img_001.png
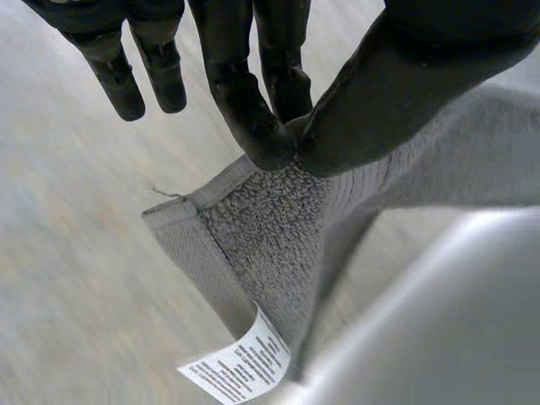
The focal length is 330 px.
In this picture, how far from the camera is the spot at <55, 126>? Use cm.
52.2 centimeters.
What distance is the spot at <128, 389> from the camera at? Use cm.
46.9 centimeters.
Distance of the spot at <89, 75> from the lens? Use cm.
55.8 centimeters.
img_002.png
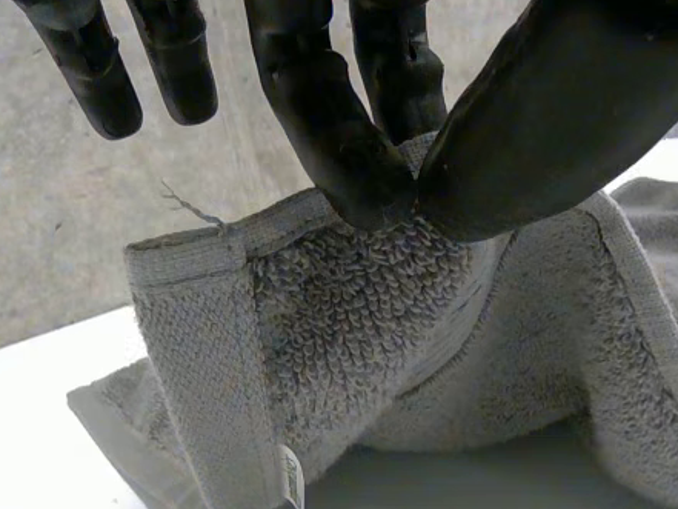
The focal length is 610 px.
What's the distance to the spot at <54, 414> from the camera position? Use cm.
44.3 centimeters.
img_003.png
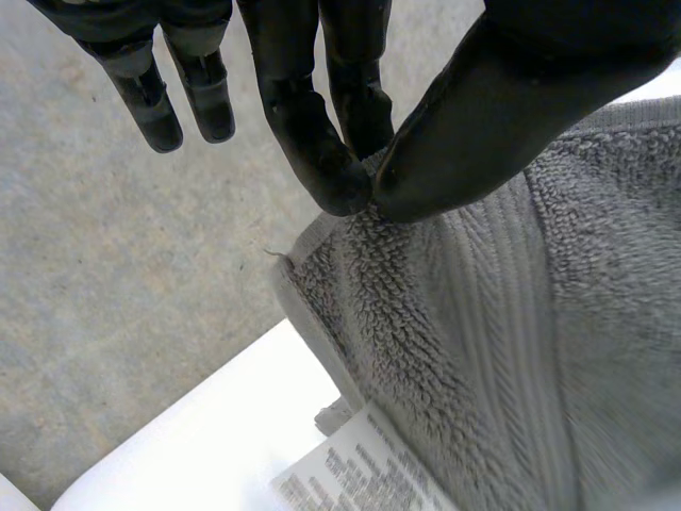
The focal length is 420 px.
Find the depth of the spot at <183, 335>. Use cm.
56.4 centimeters.
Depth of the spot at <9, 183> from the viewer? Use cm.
46.9 centimeters.
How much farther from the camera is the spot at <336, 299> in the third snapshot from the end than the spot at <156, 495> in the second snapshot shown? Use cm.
29.5 centimeters.
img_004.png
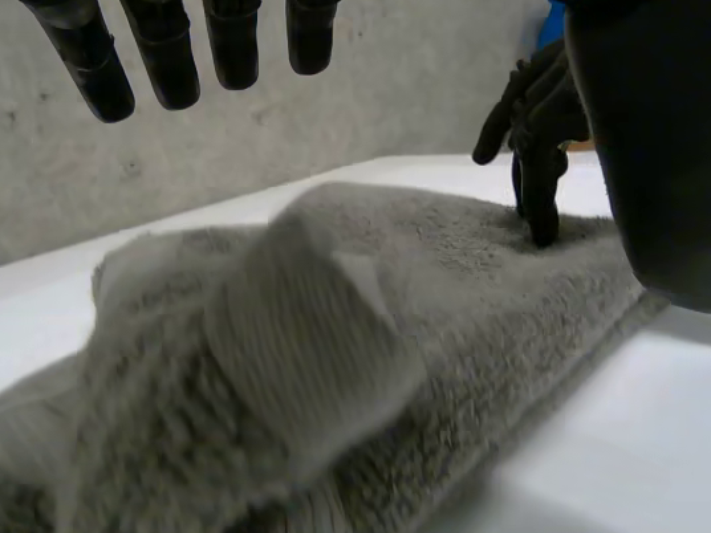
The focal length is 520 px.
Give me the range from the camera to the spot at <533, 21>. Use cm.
122.6 centimeters.
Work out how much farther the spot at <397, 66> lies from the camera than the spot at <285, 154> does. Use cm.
14.1 centimeters.
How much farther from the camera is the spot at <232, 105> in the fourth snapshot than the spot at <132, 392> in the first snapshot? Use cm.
24.2 centimeters.
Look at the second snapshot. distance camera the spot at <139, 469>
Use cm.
33.0 centimeters.
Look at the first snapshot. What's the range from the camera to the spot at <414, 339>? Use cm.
49.4 centimeters.
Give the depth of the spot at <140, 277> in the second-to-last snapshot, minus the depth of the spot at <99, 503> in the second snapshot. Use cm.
21.1 centimeters.
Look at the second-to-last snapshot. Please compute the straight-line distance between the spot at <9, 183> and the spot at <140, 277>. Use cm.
17.4 centimeters.
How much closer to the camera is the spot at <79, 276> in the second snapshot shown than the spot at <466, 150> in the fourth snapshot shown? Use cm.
47.9 centimeters.
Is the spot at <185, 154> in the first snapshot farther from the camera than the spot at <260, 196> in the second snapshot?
No.
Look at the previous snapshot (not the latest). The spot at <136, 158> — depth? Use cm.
52.8 centimeters.
